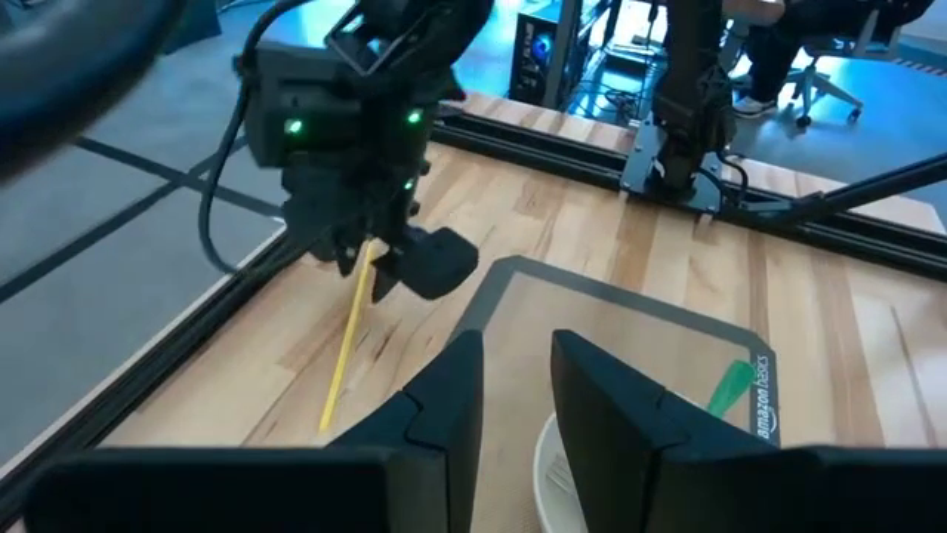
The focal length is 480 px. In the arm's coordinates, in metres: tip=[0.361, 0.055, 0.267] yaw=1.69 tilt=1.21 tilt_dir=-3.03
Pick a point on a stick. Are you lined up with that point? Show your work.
Stick: at (345, 356)
Where the gripper would land if it went straight down: below the image
Gap right in the image: about -0.126 m
Gap up in the image: about 0.215 m
Image right, in the arm's axes = (cos(yaw), sin(yaw)) = (cos(1.69), sin(1.69)) = (-0.119, 0.993)
Image up, in the arm's axes = (-sin(yaw), cos(yaw)) = (-0.993, -0.119)
Move = gap right * image right + gap up * image up = -0.126 * (-0.119, 0.993) + 0.215 * (-0.993, -0.119) = (-0.199, -0.151) m
Target = tip + move = (0.361, 0.055) + (-0.199, -0.151) = (0.162, -0.096) m
Length of the move = sqrt((-0.199)^2 + (-0.151)^2) = 0.250 m
Lined up (within 0.02 m)? 0.250 >= 0.02, so no
